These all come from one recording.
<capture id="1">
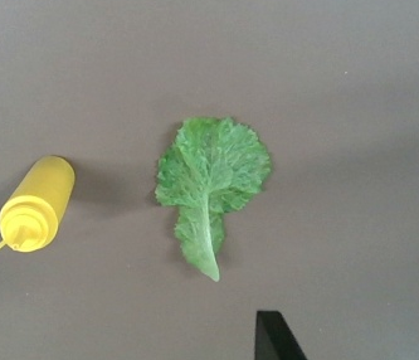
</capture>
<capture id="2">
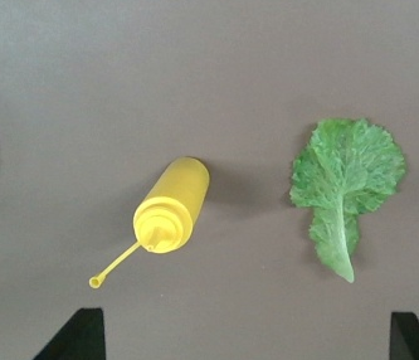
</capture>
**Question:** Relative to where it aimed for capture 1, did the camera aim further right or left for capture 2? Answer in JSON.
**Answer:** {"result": "left"}

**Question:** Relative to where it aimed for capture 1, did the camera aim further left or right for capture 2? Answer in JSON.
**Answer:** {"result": "left"}

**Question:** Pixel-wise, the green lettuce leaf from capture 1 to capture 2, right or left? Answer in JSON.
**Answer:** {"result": "right"}

